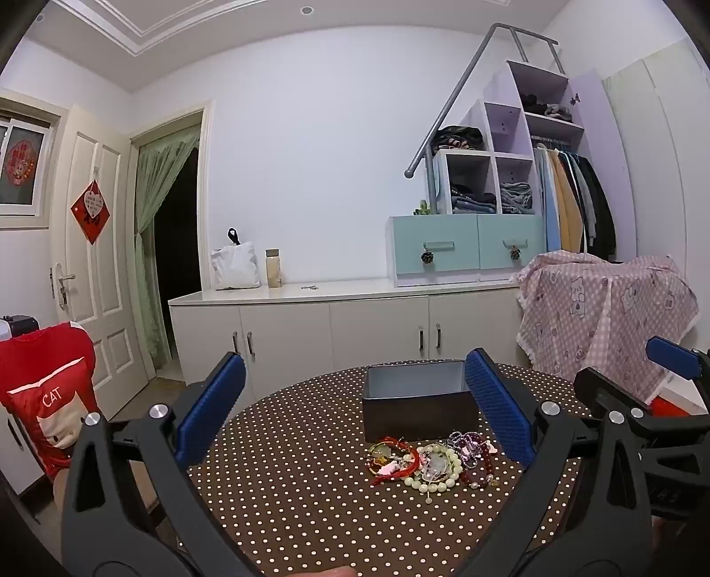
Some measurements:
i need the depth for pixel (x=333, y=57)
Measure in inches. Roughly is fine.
Approximately 53 inches.
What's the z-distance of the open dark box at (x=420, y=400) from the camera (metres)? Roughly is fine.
Approximately 0.28 metres.
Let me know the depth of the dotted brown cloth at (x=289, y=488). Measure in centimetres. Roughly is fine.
Approximately 21 centimetres.
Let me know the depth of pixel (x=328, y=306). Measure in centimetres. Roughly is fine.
Approximately 102 centimetres.
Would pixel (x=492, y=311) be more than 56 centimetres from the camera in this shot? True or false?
True.
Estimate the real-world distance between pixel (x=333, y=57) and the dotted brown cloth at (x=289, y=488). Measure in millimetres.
Approximately 1949 millimetres.
